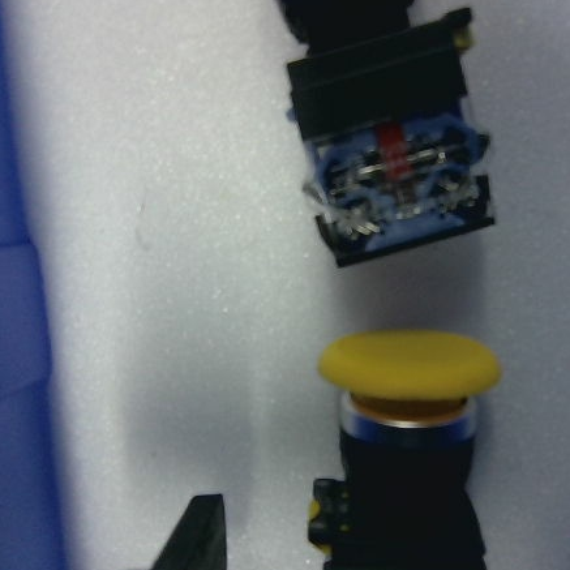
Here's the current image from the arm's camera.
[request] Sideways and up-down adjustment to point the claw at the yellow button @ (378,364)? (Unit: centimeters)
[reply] left 1.0 cm, up 4.4 cm
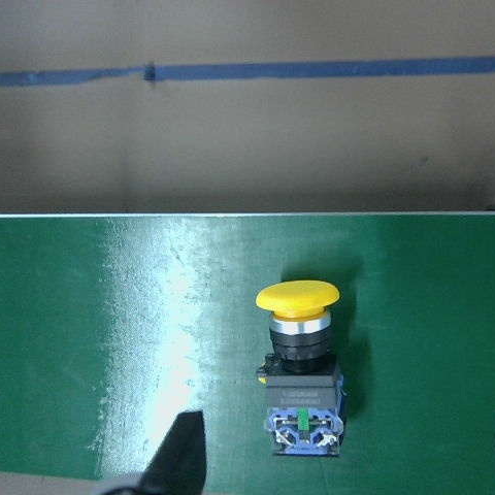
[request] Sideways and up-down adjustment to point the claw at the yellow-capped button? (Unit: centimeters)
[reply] left 1.7 cm, up 2.7 cm
